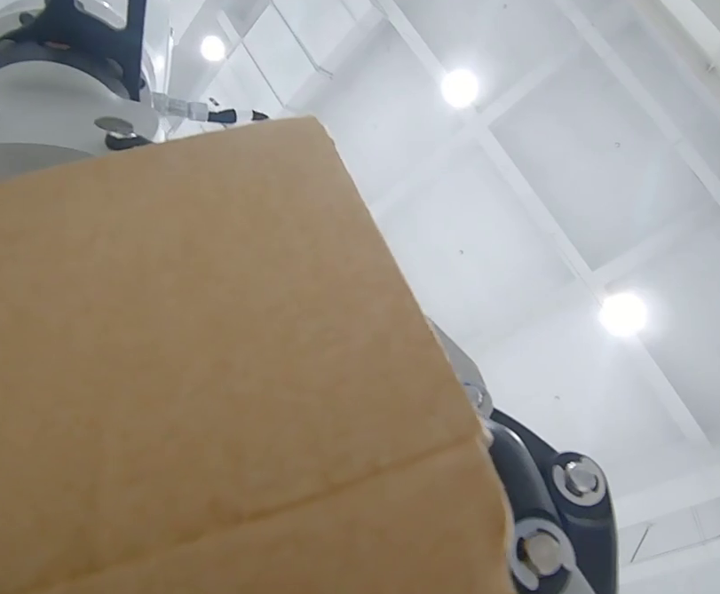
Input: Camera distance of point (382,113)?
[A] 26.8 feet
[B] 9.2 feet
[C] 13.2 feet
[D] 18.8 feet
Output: [D] 18.8 feet
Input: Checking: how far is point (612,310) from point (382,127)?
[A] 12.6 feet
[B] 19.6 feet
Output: [A] 12.6 feet
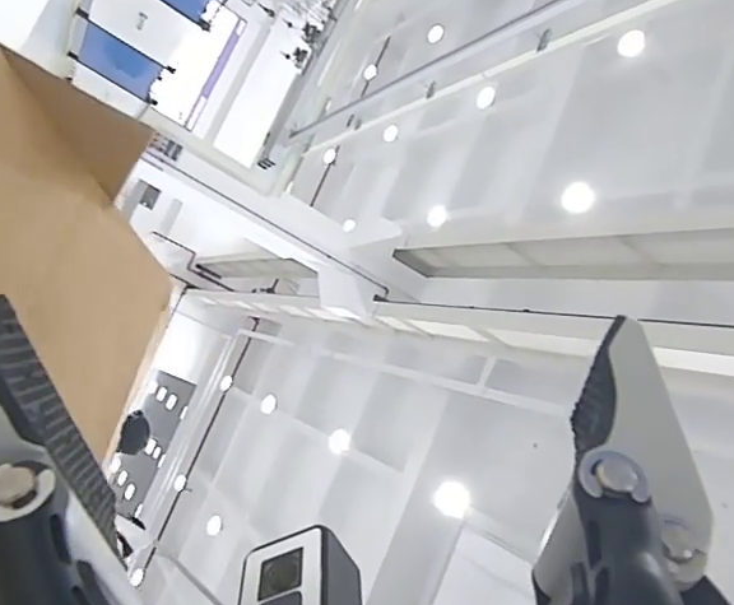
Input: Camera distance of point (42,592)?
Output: 0.2 feet
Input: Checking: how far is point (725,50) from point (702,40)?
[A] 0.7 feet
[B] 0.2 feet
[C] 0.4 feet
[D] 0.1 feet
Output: [A] 0.7 feet
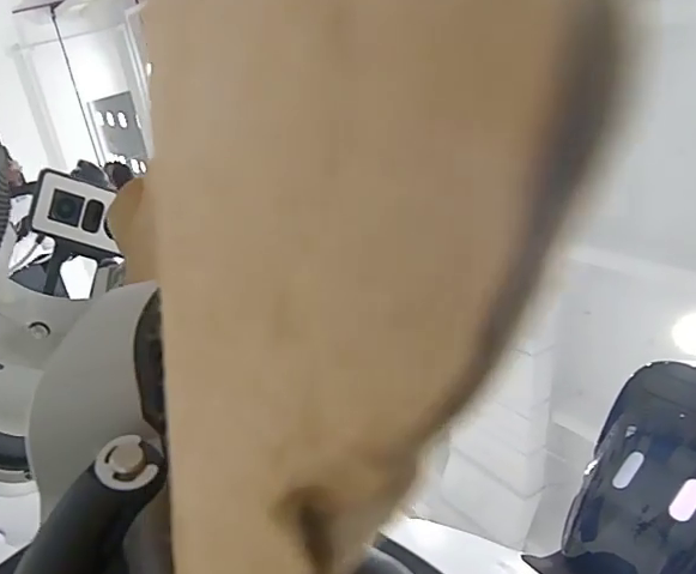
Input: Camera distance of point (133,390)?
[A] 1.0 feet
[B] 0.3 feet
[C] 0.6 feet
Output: [B] 0.3 feet
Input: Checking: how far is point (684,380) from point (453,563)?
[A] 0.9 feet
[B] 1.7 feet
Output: [A] 0.9 feet
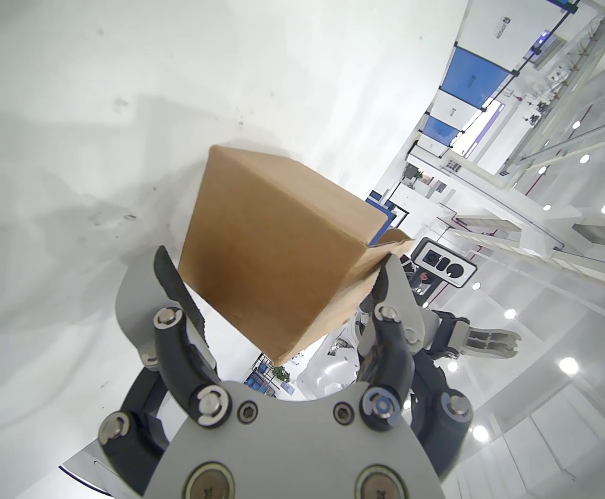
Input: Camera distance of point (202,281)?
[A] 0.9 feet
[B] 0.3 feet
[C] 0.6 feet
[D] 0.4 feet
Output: [D] 0.4 feet
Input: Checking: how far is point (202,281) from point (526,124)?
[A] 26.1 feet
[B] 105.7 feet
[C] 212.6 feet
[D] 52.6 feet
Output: [A] 26.1 feet
